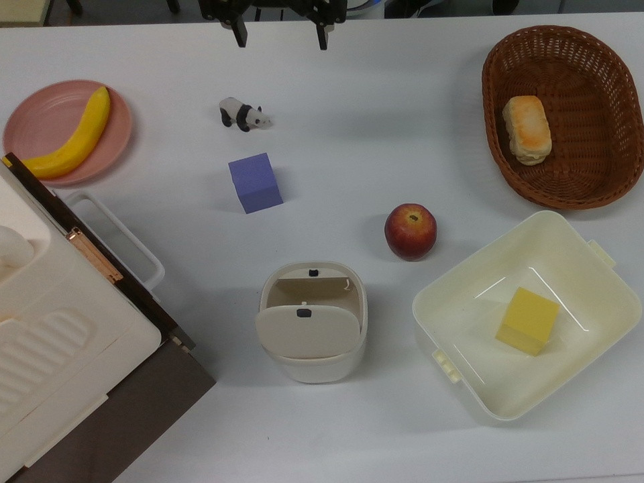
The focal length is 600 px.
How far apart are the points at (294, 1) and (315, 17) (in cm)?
3.2
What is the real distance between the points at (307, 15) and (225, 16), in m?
0.088
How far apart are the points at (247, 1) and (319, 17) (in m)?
0.074
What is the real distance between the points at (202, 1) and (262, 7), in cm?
6.1
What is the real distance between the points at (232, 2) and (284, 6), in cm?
5.4
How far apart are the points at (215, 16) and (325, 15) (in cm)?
11.9
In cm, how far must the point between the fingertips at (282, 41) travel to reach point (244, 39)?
4.3
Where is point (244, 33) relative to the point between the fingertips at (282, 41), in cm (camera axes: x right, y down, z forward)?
-4.3, -0.8, -0.3
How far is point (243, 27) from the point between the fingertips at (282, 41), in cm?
4.6
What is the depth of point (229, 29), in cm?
65.8
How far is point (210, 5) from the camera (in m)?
0.619
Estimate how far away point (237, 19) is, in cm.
65.0
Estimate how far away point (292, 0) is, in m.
0.600
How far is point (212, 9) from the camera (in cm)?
62.4
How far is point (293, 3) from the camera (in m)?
0.604
